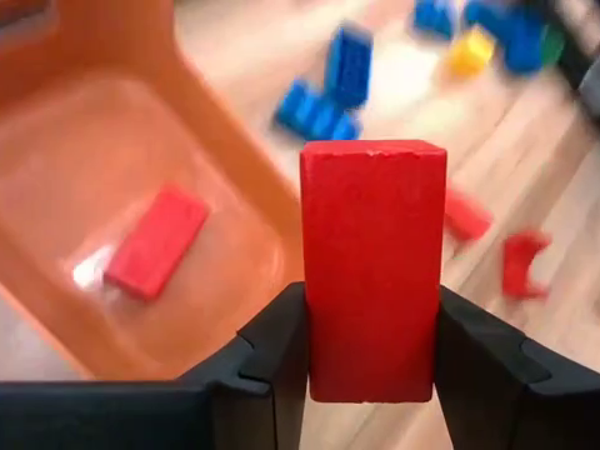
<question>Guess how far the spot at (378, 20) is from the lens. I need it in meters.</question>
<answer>0.390 meters from the camera.</answer>
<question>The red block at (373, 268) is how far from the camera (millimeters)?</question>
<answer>I'd say 86 millimeters.</answer>
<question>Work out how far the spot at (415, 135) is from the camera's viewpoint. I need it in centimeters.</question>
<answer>The depth is 37.4 centimeters.</answer>
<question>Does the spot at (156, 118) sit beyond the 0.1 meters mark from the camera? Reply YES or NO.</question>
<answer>YES</answer>
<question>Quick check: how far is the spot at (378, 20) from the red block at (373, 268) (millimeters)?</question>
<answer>Somewhere around 374 millimeters.</answer>
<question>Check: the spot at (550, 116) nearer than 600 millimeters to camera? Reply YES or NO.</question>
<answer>YES</answer>
